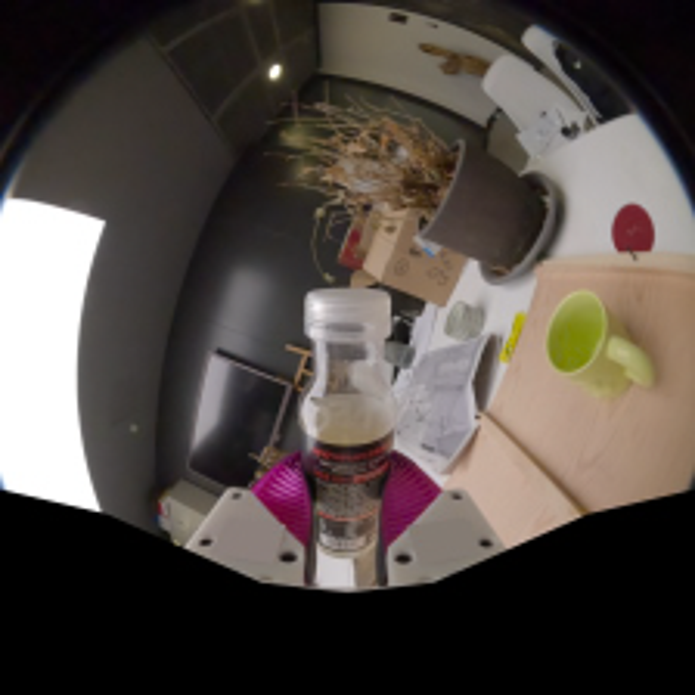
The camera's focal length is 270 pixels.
### Work out how far the point at (131, 358) is from the camera's viewpoint.
[1] 190 cm
[2] 117 cm
1

### Is the point at (417, 339) or the plant pot at (473, 206) the nearer one?
[1] the point at (417, 339)
[2] the plant pot at (473, 206)
2

### am i right that the point at (156, 224) is further from camera than the point at (352, 485)
[1] Yes
[2] No
1

### how far away is the point at (190, 268) from the camera in this shot
[1] 170 cm
[2] 245 cm
2

### Let me check the distance from the plant pot at (473, 206) to the point at (417, 339).
[1] 32 cm
[2] 63 cm
[3] 122 cm
2

### What's the camera depth reading for the point at (181, 200)?
[1] 182 cm
[2] 337 cm
1

